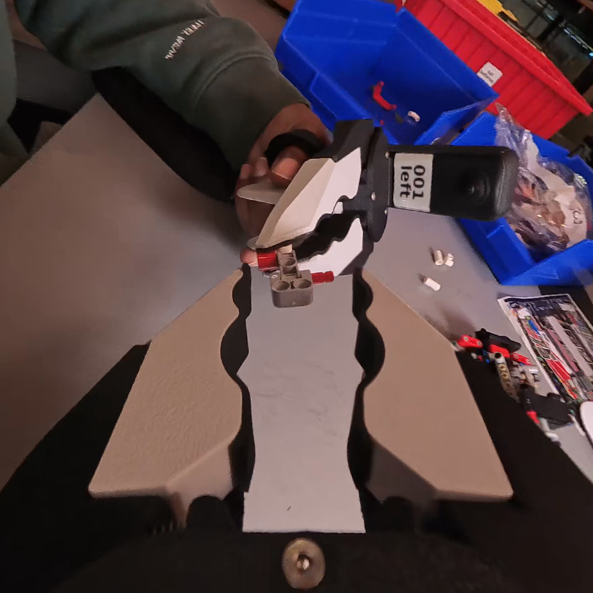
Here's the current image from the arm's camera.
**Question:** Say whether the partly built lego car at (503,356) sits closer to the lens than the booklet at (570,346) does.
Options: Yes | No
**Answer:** Yes

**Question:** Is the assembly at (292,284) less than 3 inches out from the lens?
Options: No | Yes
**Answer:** No

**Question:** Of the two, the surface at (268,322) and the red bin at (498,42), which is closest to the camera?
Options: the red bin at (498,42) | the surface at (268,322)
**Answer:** the surface at (268,322)

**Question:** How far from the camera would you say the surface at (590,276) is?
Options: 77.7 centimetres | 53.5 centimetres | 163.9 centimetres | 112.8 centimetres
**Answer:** 53.5 centimetres

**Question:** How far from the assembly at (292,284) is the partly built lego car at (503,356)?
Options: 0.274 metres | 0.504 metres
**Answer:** 0.274 metres

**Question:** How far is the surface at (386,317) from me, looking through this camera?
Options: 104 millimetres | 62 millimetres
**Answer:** 104 millimetres

